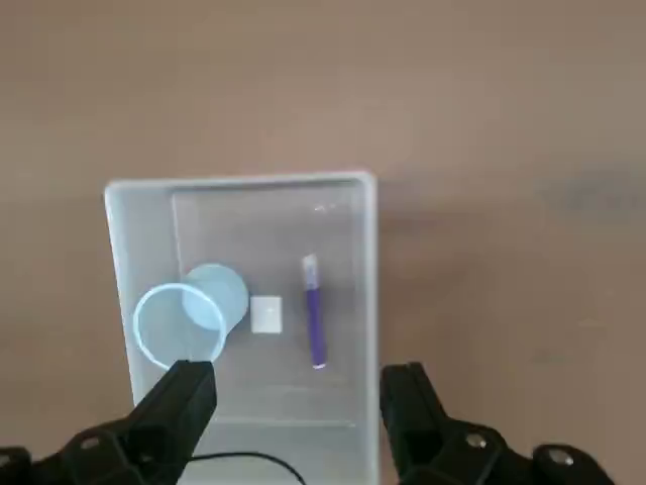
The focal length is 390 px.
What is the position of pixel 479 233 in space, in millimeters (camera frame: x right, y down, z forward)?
(170, -14, 431)

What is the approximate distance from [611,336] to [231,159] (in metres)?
0.48

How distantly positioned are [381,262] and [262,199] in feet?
0.49

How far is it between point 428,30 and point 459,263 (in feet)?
0.81

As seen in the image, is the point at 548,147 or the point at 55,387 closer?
the point at 548,147

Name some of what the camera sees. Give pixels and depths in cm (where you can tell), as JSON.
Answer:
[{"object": "clear plastic box", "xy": [242, 184]}, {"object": "purple marker", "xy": [314, 322], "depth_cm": 45.8}, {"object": "blue pencil holder", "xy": [182, 318], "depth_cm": 47.0}, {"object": "small white label", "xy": [264, 314], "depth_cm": 46.3}]

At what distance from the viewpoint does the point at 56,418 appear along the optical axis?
0.51 m

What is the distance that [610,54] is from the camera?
39.1cm

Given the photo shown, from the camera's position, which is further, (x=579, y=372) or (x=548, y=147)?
(x=579, y=372)

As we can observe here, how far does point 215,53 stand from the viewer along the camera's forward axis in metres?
0.41

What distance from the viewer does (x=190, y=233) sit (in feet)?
1.48

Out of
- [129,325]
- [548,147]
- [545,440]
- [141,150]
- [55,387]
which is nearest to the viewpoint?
[129,325]

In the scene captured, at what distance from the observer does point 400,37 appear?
0.40 meters

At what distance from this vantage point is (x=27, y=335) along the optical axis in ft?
1.61

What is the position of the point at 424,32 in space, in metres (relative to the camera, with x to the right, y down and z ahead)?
(0.101, -0.220, 0.399)

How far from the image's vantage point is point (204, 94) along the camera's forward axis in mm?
423

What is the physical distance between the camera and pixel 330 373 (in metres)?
0.47

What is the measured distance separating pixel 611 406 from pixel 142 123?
0.63m
